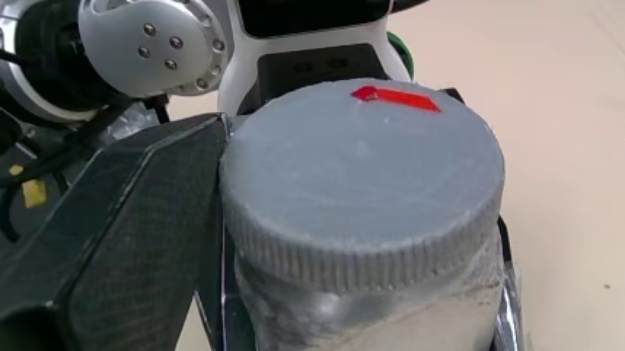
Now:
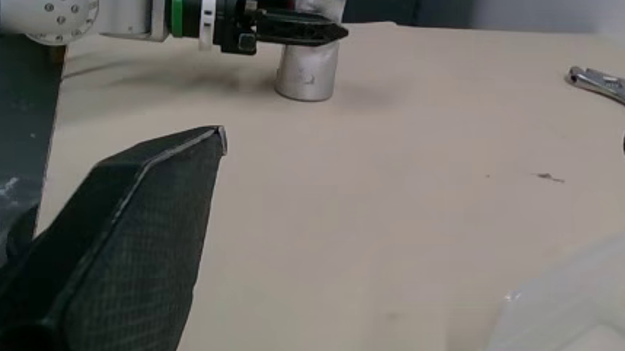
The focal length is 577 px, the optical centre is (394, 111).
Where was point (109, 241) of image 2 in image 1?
on the gripper
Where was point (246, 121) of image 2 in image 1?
hidden
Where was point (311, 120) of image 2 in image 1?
hidden
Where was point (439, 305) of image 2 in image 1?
out of view
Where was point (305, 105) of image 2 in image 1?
hidden
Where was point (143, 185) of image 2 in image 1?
on the gripper
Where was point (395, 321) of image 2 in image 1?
out of view
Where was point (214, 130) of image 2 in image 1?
on the gripper
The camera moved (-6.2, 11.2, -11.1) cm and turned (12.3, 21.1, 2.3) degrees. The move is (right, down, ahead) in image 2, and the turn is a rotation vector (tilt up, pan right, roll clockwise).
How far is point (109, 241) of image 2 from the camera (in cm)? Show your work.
Same point in image 1: it moves with the camera, so can't triangulate
Estimated depth ~ 6.2 cm
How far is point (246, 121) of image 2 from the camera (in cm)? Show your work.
Same point in image 1: hidden, so can't triangulate
Estimated depth ~ 44.0 cm
